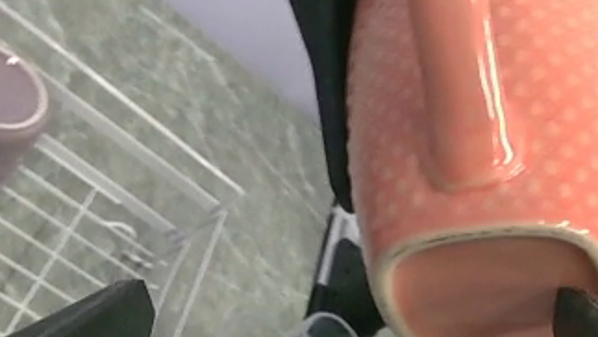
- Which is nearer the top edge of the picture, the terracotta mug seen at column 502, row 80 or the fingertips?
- The terracotta mug seen at column 502, row 80.
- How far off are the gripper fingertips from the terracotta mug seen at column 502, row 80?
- Approximately 5.4 cm.
